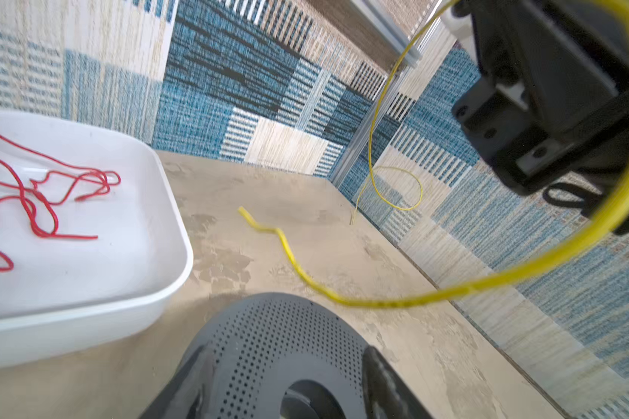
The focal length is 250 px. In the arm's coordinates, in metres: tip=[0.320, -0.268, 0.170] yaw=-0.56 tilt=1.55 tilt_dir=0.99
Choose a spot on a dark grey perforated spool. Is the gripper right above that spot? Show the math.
Dark grey perforated spool: pixel (278, 340)
Going straight down, the gripper lands: below the image
Gap right in the image ~ 0.032 m
Gap up in the image ~ 0.075 m
Image right, in the arm's axes = (cos(yaw), sin(yaw)) = (cos(-0.56), sin(-0.56)) = (0.847, -0.531)
Image up, in the arm's axes = (-sin(yaw), cos(yaw)) = (0.531, 0.847)
Move = gap right * image right + gap up * image up = 0.032 * (0.847, -0.531) + 0.075 * (0.531, 0.847) = (0.067, 0.047) m
Target = tip + move = (0.320, -0.268) + (0.067, 0.047) = (0.387, -0.221) m
Distance to move = sqrt(0.067**2 + 0.047**2) = 0.082 m
Lined up (within 0.02 m)? 0.082 >= 0.02, so no
